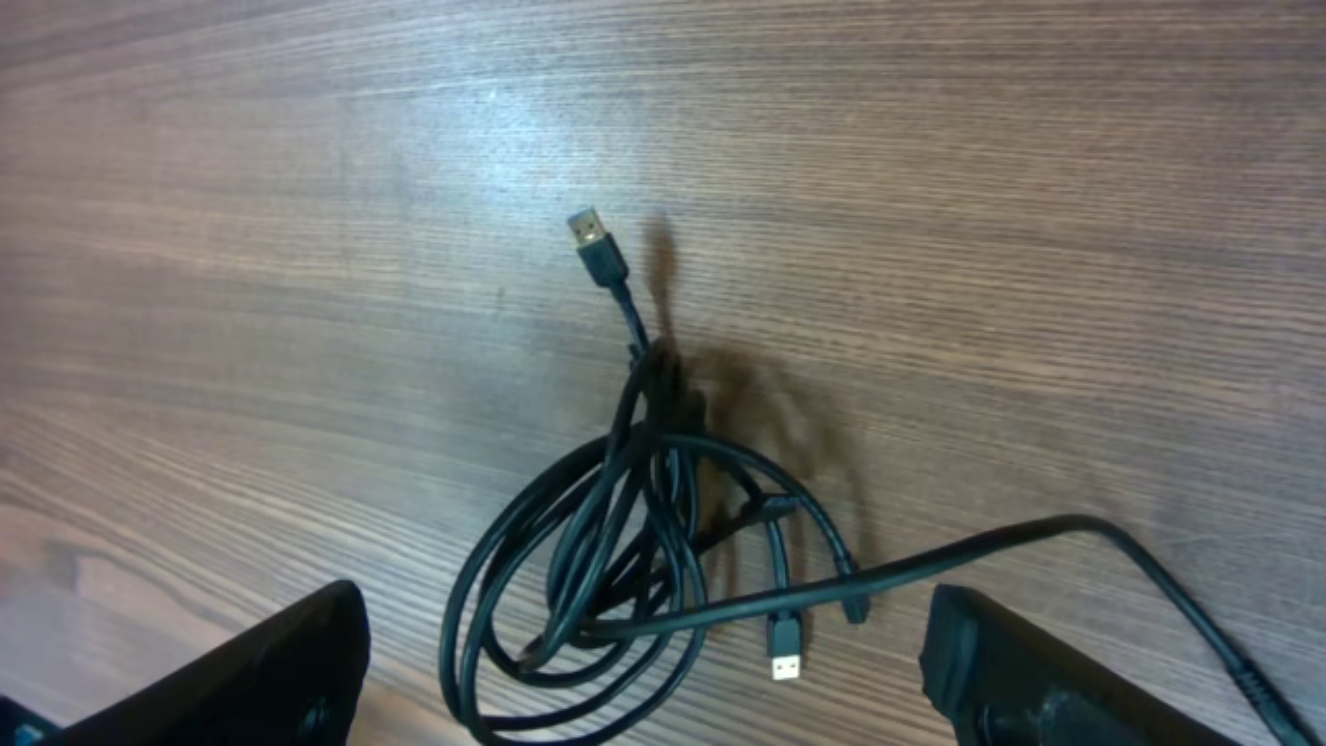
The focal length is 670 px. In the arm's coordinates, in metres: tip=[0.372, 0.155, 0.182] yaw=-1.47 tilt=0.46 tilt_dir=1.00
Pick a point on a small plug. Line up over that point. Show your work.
Small plug: pixel (790, 639)
Spot straight below the gripper: (829, 392)
Offset right in the image ≈ -0.011 m
Offset up in the image ≈ -0.108 m
Image right, in the arm's axes = (cos(yaw), sin(yaw)) = (cos(-1.47), sin(-1.47)) = (0.101, -0.995)
Image up, in the arm's axes = (-sin(yaw), cos(yaw)) = (0.995, 0.101)
Move = offset right × image right + offset up × image up = -0.011 × (0.101, -0.995) + (-0.108) × (0.995, 0.101) = (-0.109, 0.000) m
Target = tip + move = (0.372, 0.155) + (-0.109, 0.000) = (0.263, 0.155) m
Length of the move = √((-0.109)² + 0.000²) = 0.109 m
Already lined up (within 0.02 m)? 0.109 ≥ 0.02, so no
